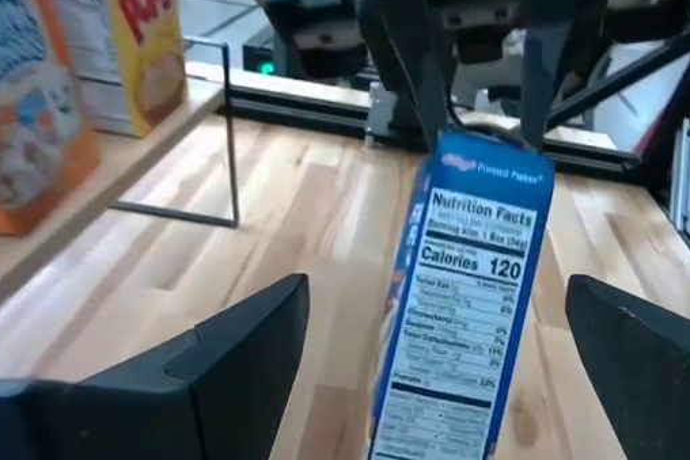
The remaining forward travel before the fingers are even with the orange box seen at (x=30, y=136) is 92 mm.
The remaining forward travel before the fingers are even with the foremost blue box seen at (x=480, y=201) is 45 mm.
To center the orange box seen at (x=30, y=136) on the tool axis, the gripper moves 172 mm left and 25 mm up.
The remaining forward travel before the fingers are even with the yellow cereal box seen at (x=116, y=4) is 157 mm.
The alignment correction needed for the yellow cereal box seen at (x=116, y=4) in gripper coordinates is 162 mm left and 84 mm up.
